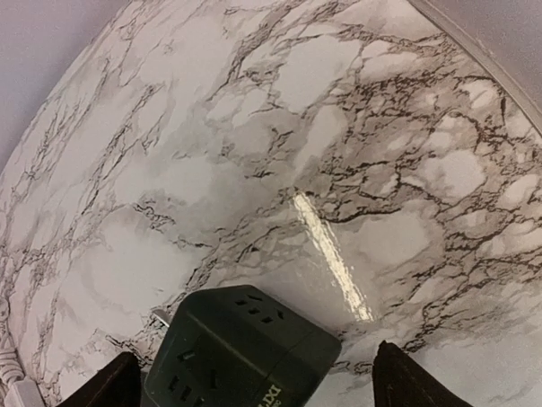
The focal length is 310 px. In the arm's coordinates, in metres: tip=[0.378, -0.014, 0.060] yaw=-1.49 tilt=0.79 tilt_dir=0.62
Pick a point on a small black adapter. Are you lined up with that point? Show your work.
Small black adapter: pixel (239, 364)
Going straight down, the gripper lands at: (254, 370)
Gap right in the picture ≈ -0.004 m
Gap up in the picture ≈ 0.003 m
Picture right, in the arm's axes = (cos(yaw), sin(yaw)) = (cos(-1.49), sin(-1.49)) = (0.081, -0.997)
Picture up, in the arm's axes = (-sin(yaw), cos(yaw)) = (0.997, 0.081)
Move = gap right * picture right + gap up * picture up = -0.004 * (0.081, -0.997) + 0.003 * (0.997, 0.081) = (0.003, 0.004) m
Goal = tip + move = (0.378, -0.014) + (0.003, 0.004) = (0.381, -0.010) m
Distance to move = sqrt(0.003^2 + 0.004^2) = 0.005 m
Lined up (within 0.02 m)? 0.005 < 0.02, so yes
